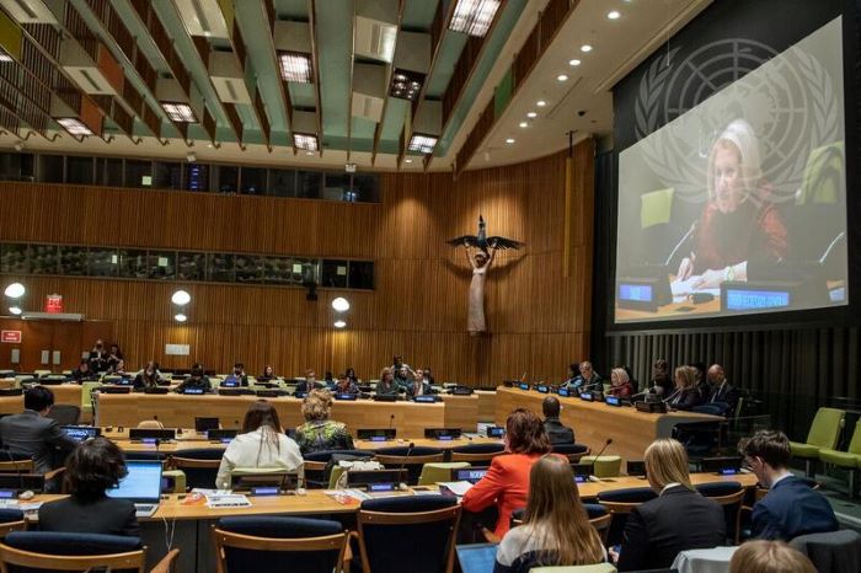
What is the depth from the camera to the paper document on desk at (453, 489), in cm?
478.5
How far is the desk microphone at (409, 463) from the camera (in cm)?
611.9
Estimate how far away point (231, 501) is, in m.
4.23
